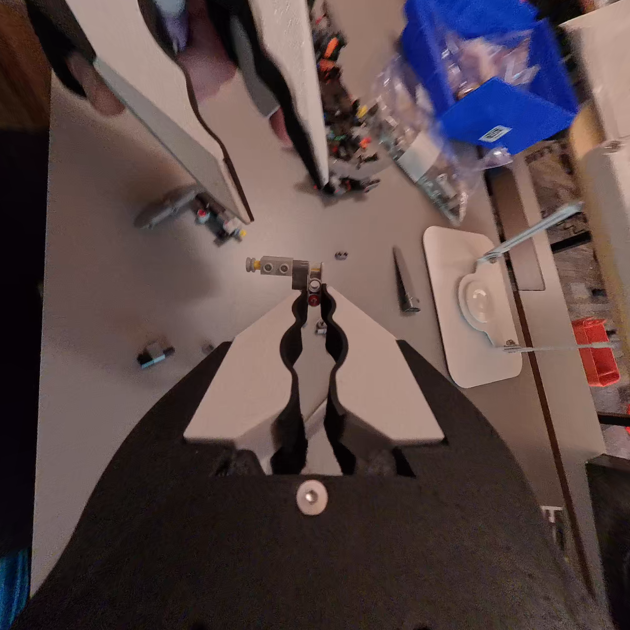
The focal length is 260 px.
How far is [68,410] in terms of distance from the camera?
0.175 m

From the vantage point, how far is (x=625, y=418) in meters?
1.413

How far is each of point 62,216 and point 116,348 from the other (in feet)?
0.345

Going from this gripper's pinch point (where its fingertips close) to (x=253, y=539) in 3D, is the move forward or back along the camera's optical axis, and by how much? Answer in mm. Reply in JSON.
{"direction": "back", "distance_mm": 108}

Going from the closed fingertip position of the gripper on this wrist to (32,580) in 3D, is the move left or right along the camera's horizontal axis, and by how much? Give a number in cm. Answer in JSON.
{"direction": "left", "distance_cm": 16.5}

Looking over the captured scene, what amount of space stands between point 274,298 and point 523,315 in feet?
1.423

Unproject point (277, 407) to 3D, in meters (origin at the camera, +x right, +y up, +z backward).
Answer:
(-0.010, -0.025, -0.071)

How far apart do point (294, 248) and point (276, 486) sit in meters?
0.247

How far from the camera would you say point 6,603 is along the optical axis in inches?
18.07

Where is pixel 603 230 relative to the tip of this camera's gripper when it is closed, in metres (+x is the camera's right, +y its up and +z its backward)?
(0.257, 0.061, -0.083)

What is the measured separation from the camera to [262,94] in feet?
0.430

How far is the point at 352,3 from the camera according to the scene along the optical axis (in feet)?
1.352

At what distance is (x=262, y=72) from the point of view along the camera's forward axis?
0.106 m

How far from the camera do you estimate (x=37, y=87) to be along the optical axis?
0.462m

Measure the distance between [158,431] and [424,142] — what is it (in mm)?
443

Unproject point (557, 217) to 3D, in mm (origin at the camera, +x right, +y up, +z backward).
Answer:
(269, 109, -294)

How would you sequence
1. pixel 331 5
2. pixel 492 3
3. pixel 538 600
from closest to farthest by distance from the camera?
pixel 538 600 < pixel 331 5 < pixel 492 3

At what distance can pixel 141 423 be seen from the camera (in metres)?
0.066

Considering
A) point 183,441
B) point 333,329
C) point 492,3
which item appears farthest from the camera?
point 492,3

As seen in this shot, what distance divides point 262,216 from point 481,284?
1.062ft

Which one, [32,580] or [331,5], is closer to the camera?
[32,580]

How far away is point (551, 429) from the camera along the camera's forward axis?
41.9 cm

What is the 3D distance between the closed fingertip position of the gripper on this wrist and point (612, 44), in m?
0.383

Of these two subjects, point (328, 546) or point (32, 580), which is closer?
point (328, 546)

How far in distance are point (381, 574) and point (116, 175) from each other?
0.290 m

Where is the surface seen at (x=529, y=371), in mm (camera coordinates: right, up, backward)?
(339, -89, -418)

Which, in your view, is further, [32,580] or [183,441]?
[32,580]
